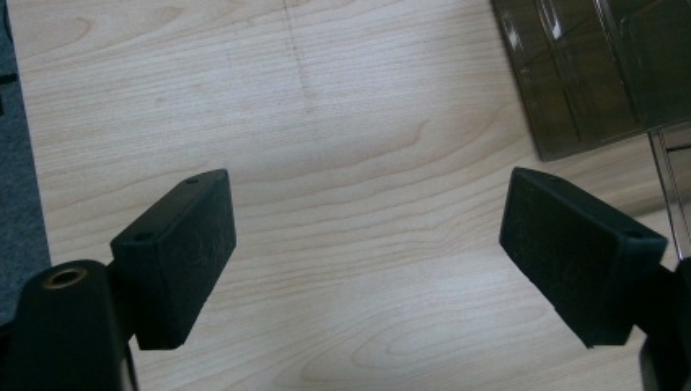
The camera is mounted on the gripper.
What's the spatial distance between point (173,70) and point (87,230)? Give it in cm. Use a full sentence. In the real scene, point (173,70) and point (87,230) are separated by 10.2 cm, point to point.
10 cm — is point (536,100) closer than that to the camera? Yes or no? no
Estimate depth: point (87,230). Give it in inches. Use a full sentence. Measured from the camera, point (87,230) is 7.5 in away.
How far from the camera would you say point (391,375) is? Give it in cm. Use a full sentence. Point (391,375) is at a depth of 20.5 cm.
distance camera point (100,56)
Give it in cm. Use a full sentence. The range from the camera to point (100,56) is 20.2 cm.
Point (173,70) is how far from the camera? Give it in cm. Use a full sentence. Measured from the camera, point (173,70) is 20.7 cm away.
